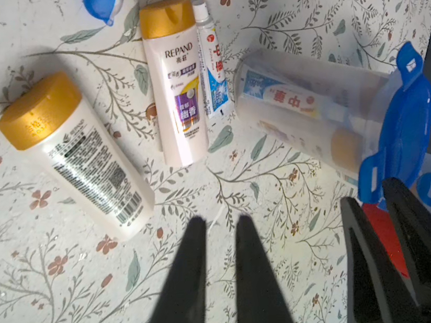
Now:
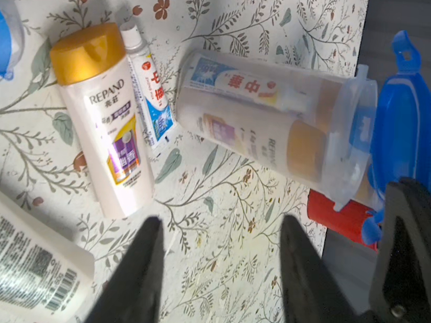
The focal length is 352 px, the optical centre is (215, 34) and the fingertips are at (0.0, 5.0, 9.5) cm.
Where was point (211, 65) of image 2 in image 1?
[264, 57]
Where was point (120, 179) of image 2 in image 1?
[181, 129]
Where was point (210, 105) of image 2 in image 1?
[261, 94]
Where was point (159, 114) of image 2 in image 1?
[217, 85]
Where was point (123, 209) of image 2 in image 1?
[181, 158]
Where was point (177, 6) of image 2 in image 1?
out of view
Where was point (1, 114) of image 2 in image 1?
[100, 55]
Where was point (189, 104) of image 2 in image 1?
[243, 90]
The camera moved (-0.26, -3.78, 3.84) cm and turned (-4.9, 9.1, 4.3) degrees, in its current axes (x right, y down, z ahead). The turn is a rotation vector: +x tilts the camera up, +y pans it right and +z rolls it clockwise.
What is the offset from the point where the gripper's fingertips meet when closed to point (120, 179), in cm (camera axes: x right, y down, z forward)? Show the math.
In image 1: (181, 129)
Lens distortion: small
Without the rotation = (181, 129) rotated by (4.9, -9.1, -4.3) degrees = (131, 104)
Parallax in y = 104 - 179 = -75 px
Pixels from centre = 104 - 34 = 70 px
Depth = (focal length · move down - pixels from centre · move ahead) / parallax = (352 · (-3.78) - 70 · 3.84) / (-75) = (-1330.56 - 268.8) / (-75) = -1599.36 / (-75) = 21.3 cm
Right of the camera ≈ -5.8 cm
Down from the camera ≈ 8.2 cm
From the fingertips = (right, down, depth) - fingertips = (-5.8, 8.2, 21.3) - (0.0, 5.0, 9.5) = (-5.8, 3.2, 11.8) cm
Between the fingers? no
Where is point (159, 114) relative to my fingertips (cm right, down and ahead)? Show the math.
In image 1: (217, 85)
Lens distortion: small
Without the rotation = (217, 85) rotated by (4.9, -9.1, -4.3) degrees = (164, 57)
Parallax in y = 57 - 114 = -57 px
Pixels from centre = 57 - 34 = 23 px
Depth = (focal length · move down - pixels from centre · move ahead) / parallax = (352 · (-3.78) - 23 · 3.84) / (-57) = (-1330.56 - 88.32) / (-57) = -1418.88 / (-57) = 24.9 cm
Right of the camera ≈ -4.0 cm
Down from the camera ≈ 5.3 cm
From the fingertips = (right, down, depth) - fingertips = (-4.0, 5.3, 24.9) - (0.0, 5.0, 9.5) = (-4.0, 0.3, 15.4) cm
Between the fingers? no
